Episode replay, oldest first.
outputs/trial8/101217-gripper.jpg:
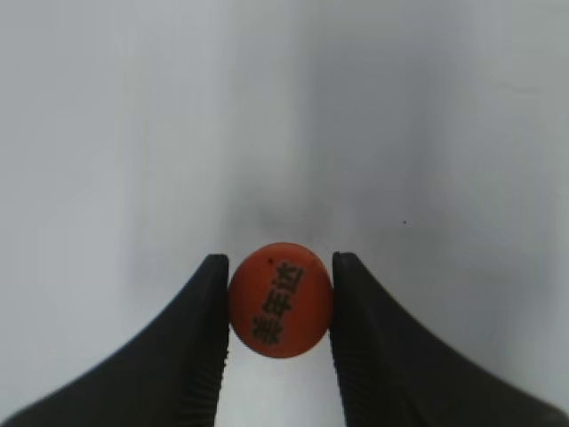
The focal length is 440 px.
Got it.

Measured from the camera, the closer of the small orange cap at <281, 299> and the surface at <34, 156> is the small orange cap at <281, 299>.
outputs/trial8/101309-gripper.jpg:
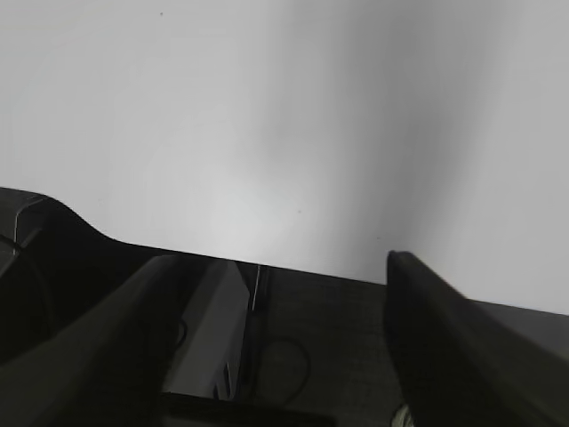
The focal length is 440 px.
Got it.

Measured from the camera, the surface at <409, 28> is 0.265 metres away.
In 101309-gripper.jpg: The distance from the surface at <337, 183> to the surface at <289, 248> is 0.055 metres.
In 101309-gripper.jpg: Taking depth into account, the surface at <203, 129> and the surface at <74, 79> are 0.088 metres apart.
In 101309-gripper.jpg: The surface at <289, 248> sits 0.296 metres from the camera.
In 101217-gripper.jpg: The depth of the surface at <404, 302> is 0.147 metres.
